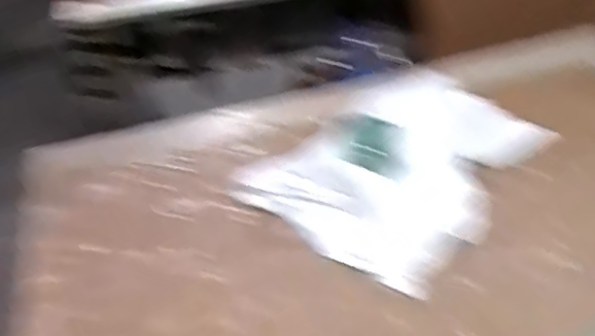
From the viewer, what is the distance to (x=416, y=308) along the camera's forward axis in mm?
622

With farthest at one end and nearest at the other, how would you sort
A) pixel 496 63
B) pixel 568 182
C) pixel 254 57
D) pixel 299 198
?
1. pixel 254 57
2. pixel 496 63
3. pixel 568 182
4. pixel 299 198

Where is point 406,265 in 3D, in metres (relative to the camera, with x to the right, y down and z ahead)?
(0.114, 0.103, 0.653)

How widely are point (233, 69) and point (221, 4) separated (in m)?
0.519

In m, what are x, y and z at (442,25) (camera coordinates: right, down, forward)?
(0.455, -0.448, 1.948)

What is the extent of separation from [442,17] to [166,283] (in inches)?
58.43

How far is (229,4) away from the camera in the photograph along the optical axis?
4.800 feet

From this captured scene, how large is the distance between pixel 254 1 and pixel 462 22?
749 mm

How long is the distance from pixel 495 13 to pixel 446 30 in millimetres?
172

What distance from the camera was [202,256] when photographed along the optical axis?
0.706 meters

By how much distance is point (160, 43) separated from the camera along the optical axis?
1.727 meters

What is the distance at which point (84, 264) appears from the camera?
70.2cm

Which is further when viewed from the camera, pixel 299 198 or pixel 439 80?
pixel 439 80

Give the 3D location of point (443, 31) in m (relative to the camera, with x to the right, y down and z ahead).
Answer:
(0.456, -0.427, 1.941)

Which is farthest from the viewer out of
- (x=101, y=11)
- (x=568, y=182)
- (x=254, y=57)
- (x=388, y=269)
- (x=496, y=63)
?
(x=254, y=57)

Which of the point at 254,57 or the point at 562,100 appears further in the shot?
the point at 254,57

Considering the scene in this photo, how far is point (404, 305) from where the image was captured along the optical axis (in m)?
0.626

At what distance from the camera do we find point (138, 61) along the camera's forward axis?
1.811 m

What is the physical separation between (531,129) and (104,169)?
58.8 centimetres

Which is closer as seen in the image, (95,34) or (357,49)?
(95,34)

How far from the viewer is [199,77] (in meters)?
1.969

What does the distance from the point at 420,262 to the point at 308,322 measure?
0.440 ft

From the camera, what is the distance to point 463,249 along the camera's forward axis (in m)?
0.649
